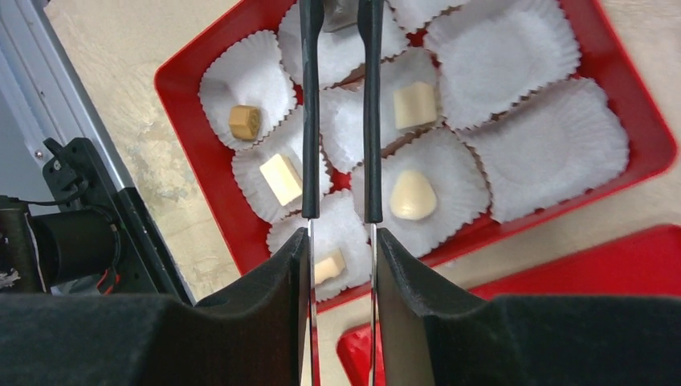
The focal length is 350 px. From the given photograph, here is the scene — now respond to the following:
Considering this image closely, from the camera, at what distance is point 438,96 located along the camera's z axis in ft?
0.75

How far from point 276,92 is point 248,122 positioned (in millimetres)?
33

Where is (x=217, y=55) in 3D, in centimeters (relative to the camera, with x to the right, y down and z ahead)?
(-9.6, -10.6, 25.5)

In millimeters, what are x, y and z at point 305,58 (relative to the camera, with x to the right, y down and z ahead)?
(-15, -52, 129)

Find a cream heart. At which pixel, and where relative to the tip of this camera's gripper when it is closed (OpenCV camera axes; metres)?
(413, 195), offset (0.046, -0.017, 0.087)

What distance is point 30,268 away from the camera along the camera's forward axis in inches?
9.61

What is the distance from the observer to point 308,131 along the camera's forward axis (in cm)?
13.0

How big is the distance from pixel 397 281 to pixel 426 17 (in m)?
0.20

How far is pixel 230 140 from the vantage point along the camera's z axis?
28.0 centimetres

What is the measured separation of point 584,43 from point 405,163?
0.12 metres

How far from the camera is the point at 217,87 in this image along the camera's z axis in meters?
0.28

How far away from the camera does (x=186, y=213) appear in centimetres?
32.2

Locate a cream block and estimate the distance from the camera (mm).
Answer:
[281,178], 267 mm

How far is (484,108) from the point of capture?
22.0cm

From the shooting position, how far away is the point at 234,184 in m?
0.27

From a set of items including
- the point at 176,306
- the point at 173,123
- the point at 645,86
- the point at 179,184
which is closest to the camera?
the point at 176,306

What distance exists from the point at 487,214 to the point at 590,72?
0.331ft

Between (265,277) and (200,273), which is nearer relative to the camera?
(265,277)

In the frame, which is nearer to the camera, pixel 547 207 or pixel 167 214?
pixel 547 207
